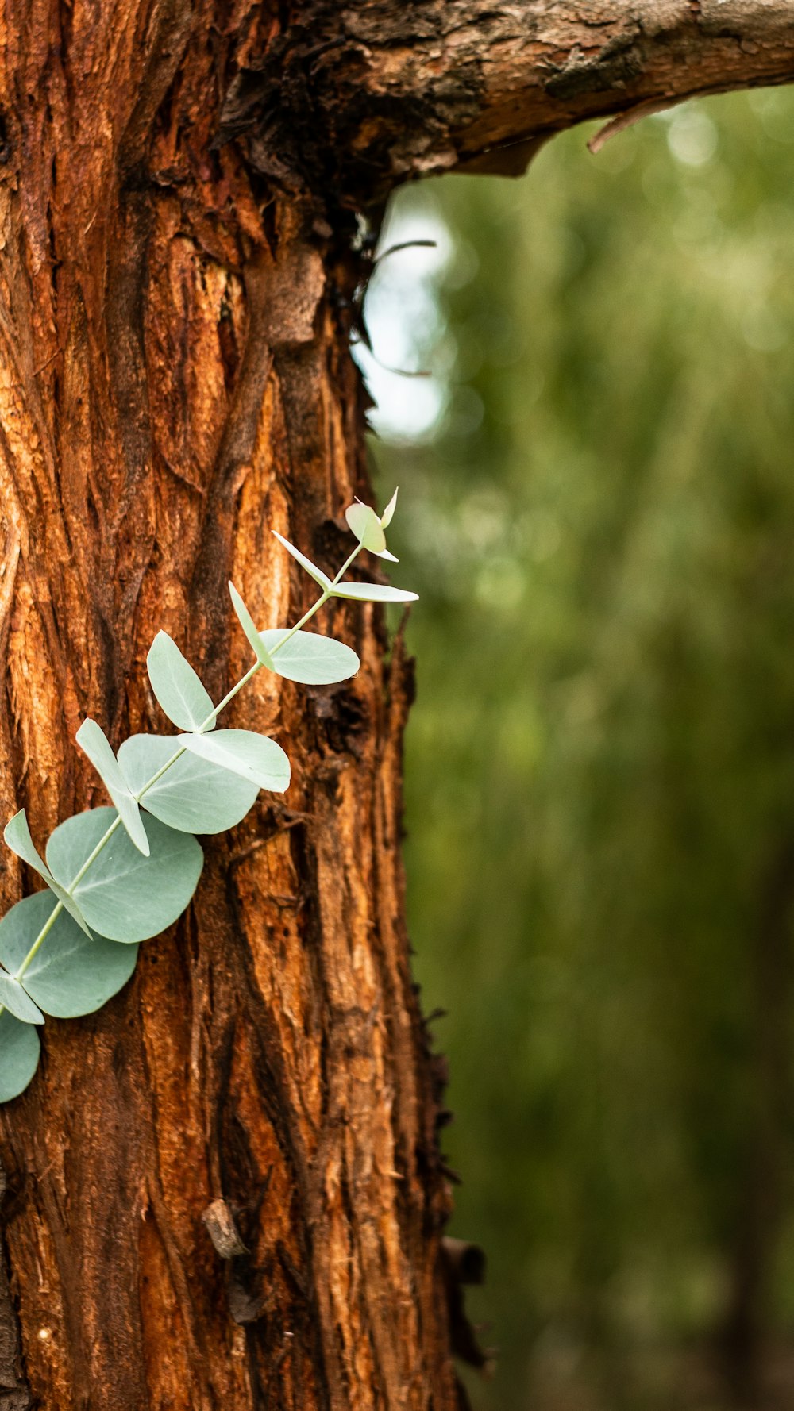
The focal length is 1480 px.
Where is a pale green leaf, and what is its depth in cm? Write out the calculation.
Position in the image: (126, 874)
Opposite edges: (47, 844), (190, 899)
Size in the image = sqrt((190 - 47)**2 + (899 - 844)**2) = 153 px
True size ~ 4.5 cm
Depth = focal length * true size / size in the image = 1480 * 4.5 / 153 = 43.5 cm
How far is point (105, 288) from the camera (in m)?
0.47
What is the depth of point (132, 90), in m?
0.47
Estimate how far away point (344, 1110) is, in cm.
48.9
